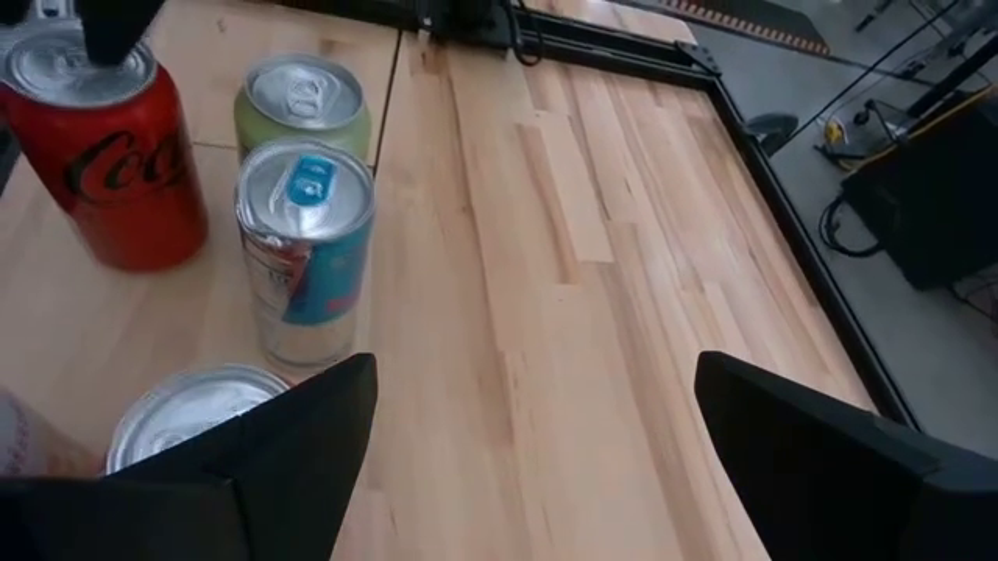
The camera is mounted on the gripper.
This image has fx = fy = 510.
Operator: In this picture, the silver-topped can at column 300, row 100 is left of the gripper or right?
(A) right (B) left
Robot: B
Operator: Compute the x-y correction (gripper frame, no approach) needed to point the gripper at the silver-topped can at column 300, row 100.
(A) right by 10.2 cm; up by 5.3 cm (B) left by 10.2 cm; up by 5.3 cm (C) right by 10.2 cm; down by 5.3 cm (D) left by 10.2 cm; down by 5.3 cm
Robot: B
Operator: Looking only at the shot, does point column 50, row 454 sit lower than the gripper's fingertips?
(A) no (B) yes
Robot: B
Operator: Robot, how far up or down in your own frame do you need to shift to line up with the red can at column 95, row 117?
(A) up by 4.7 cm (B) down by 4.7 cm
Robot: A
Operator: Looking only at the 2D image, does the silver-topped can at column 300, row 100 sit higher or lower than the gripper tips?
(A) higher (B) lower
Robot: A
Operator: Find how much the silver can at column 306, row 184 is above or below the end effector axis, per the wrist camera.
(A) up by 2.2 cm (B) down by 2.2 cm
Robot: A
